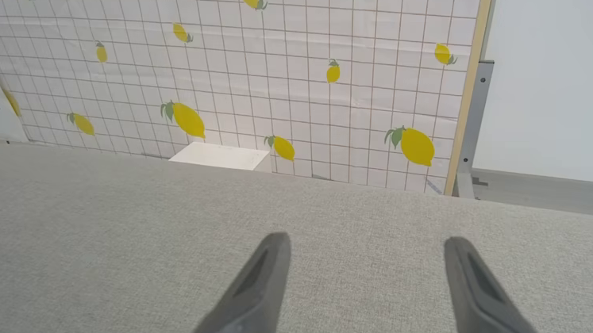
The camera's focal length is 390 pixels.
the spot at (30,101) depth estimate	124 centimetres.
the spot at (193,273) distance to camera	32 centimetres.
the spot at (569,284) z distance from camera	28 centimetres.
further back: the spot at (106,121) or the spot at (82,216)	The spot at (106,121).
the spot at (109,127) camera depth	119 centimetres.
